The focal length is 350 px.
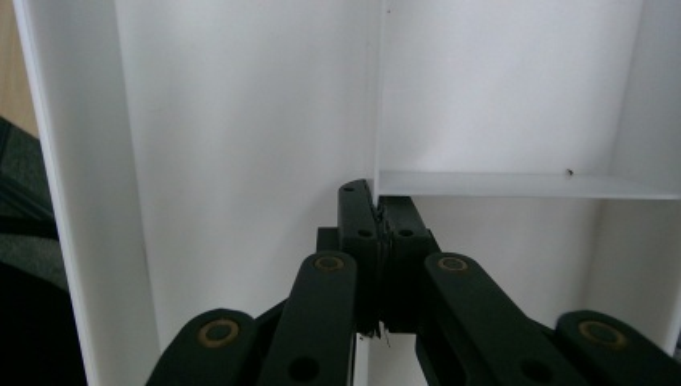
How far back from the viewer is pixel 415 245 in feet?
0.271

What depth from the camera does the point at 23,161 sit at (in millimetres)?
1080

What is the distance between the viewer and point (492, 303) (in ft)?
0.205

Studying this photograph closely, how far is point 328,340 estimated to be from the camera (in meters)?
0.054

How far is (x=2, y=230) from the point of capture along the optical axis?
38.88 inches

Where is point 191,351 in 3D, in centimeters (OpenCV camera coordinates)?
(-2.3, 2.4, 5.3)

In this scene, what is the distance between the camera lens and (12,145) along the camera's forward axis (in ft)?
3.509

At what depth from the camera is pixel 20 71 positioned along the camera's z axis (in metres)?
0.315

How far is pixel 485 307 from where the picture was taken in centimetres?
6.1

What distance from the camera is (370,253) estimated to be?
0.275 feet

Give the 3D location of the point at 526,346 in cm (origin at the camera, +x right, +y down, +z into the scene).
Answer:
(2.8, 2.3, 5.2)
